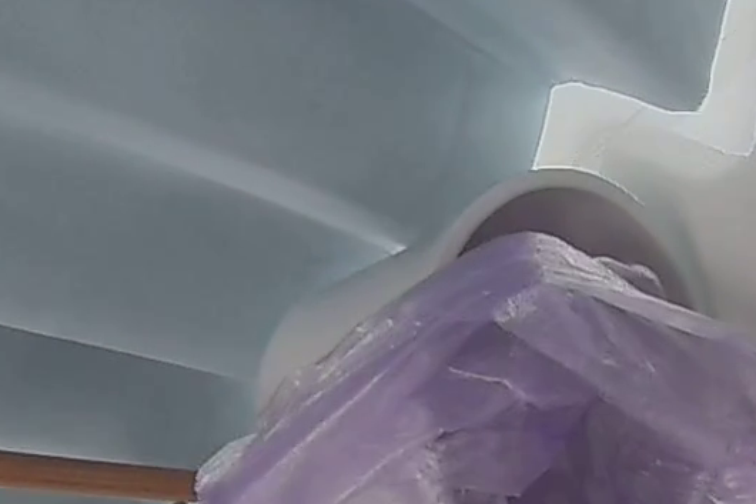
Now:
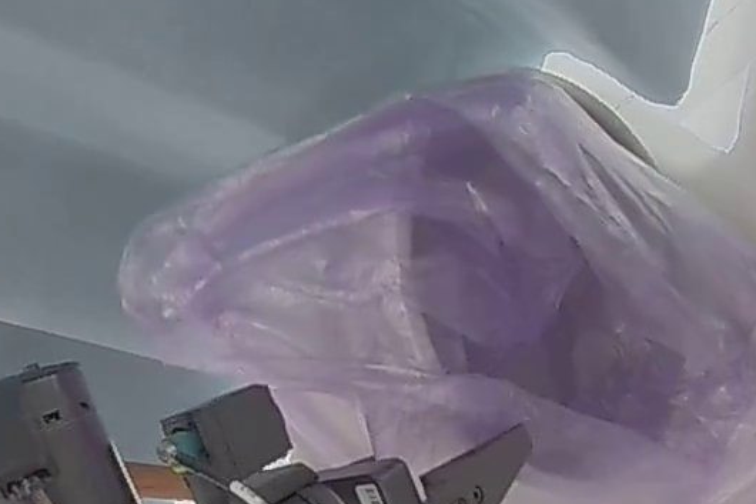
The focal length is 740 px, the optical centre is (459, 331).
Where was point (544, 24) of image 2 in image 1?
[557, 52]
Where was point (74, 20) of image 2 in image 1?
[99, 41]
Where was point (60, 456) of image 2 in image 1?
moved
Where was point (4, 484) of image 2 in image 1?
moved
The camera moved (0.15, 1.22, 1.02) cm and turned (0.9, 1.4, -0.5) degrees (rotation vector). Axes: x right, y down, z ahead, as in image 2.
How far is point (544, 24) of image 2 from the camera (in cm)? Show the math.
Match in image 1: (557, 52)
Lens distortion: too large to triangulate
Depth by eye ~ 42.2 cm
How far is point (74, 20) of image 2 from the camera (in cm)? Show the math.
Match in image 1: (99, 41)
Lens distortion: too large to triangulate
Depth by eye ~ 35.3 cm
